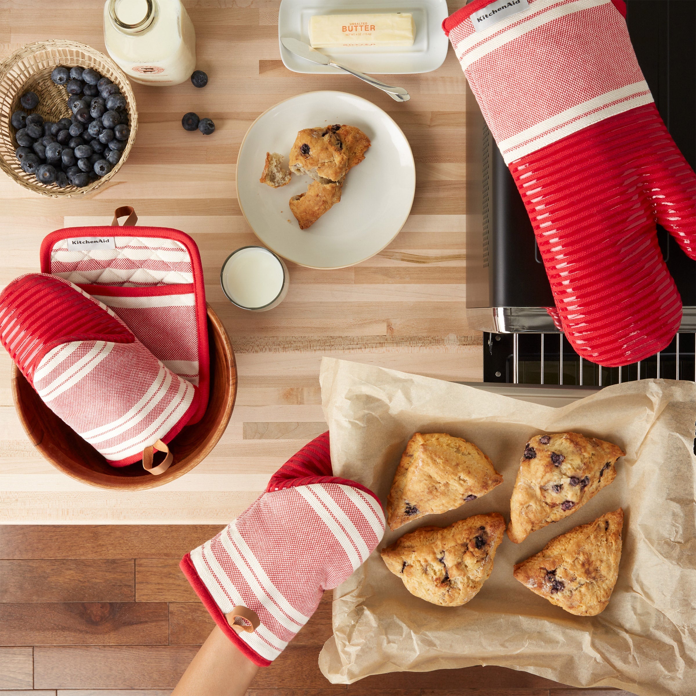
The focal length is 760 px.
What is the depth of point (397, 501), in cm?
87.4
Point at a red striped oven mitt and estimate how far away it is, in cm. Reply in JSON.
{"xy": [285, 553], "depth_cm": 80.8}
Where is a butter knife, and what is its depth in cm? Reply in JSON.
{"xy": [328, 61], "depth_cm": 87.2}
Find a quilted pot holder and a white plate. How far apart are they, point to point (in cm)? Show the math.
Quilted pot holder: pixel (143, 287), depth ≈ 81.0 cm
White plate: pixel (359, 193), depth ≈ 90.0 cm
Gap in the image plane ≈ 26.0 cm
Depth gap = 90.0 − 81.0 = 9.0 cm
Total distance = √(gap in the image plane² + depth gap²) = √(26.0² + 9.0²) = 27.5 cm
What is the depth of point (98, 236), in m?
0.793
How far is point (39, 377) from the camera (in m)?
0.744
